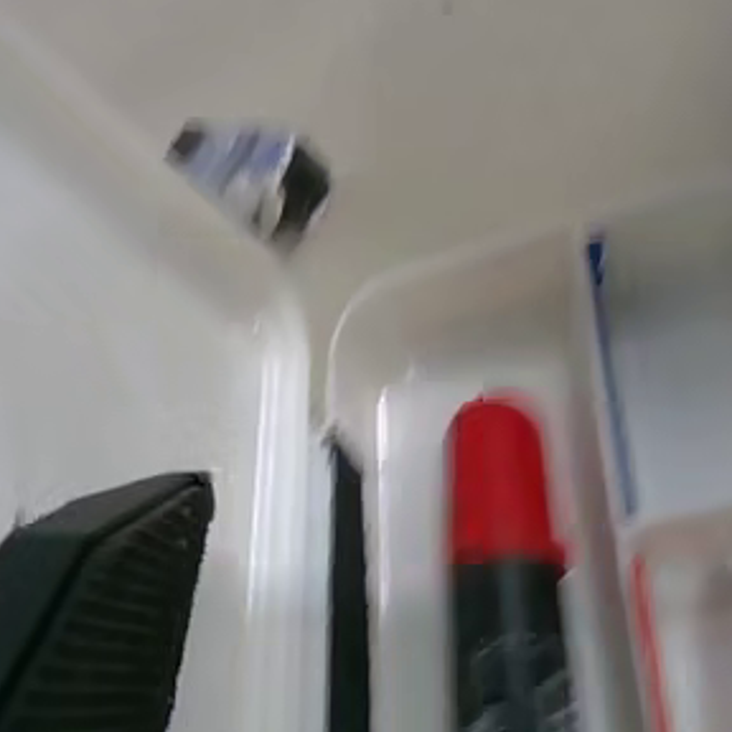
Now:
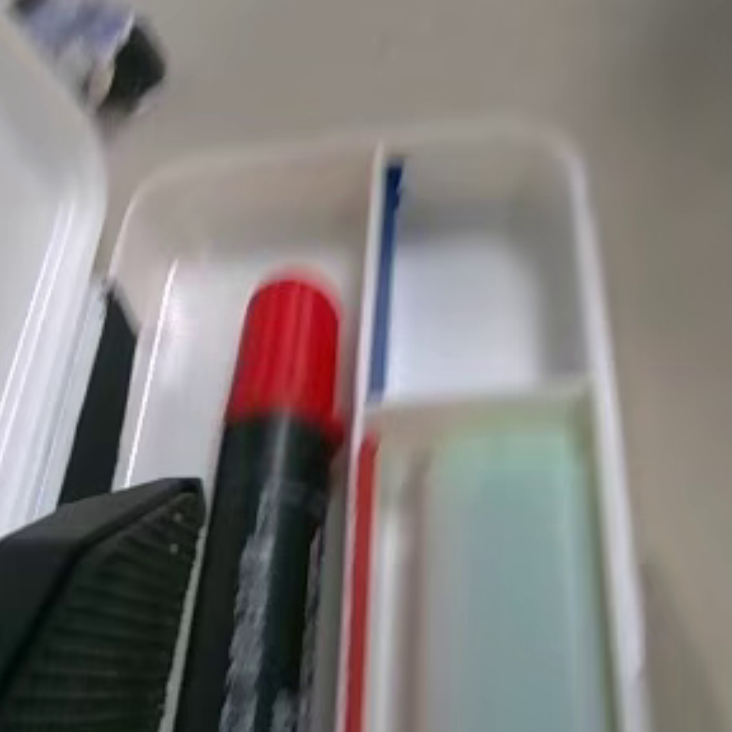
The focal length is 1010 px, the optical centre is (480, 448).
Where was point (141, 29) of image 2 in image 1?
[301, 147]
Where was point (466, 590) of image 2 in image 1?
out of view
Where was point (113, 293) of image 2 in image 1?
[333, 436]
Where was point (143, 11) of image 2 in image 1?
[303, 130]
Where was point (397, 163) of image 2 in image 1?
[597, 239]
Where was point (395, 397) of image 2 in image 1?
[651, 512]
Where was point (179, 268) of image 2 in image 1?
[389, 395]
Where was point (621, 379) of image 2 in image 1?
out of view
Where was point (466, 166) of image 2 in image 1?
[674, 235]
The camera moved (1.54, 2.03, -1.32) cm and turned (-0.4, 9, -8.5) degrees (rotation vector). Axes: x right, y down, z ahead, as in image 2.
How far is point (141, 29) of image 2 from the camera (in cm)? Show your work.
In image 1: (301, 147)
Lens distortion: small
Corrected for the turn = (301, 147) rotated by (0.4, -9, 8.5) degrees = (181, 92)
Parallax in y = 92 − 29 = 63 px
Pixels from centre = 92 − 448 = -356 px
Depth = (focal length × move down − pixels from centre × move ahead) / parallax = (1010 × 2.03 − (-356) × (-1.32)) / 63 = (2050.3 − 469.92) / 63 = 1580.38 / 63 = 25.1 cm
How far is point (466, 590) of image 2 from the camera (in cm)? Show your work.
In image 1: out of view, so can't triangulate
Depth ≈ 15.7 cm
